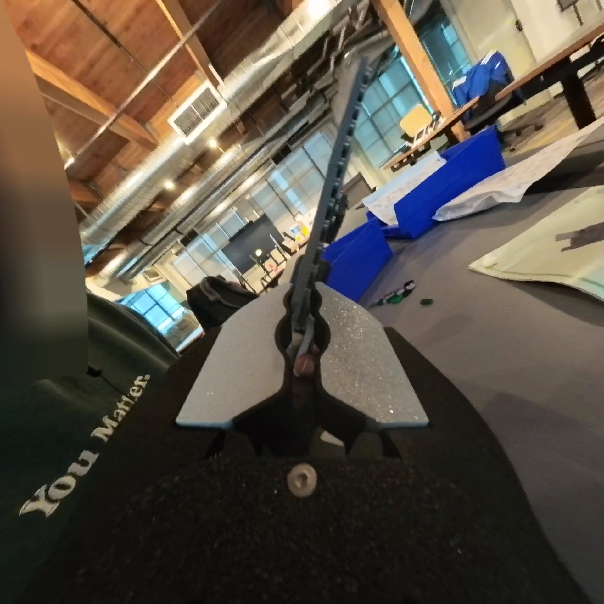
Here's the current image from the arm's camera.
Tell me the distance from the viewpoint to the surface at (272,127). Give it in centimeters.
481.8 cm.
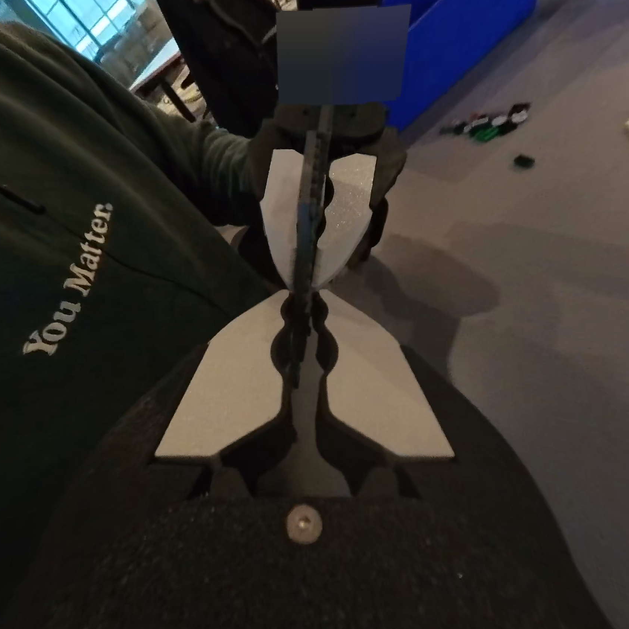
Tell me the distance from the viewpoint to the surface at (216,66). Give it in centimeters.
103.1 cm.
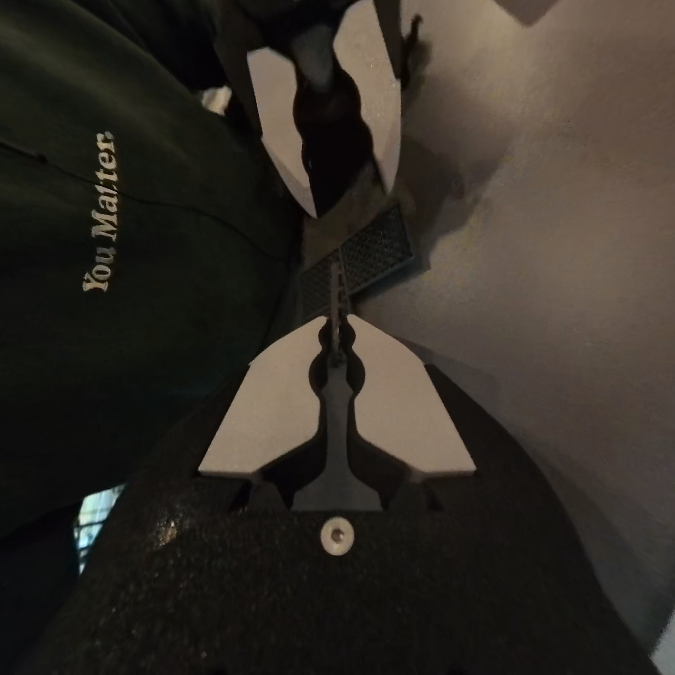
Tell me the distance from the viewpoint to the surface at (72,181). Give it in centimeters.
22.6 cm.
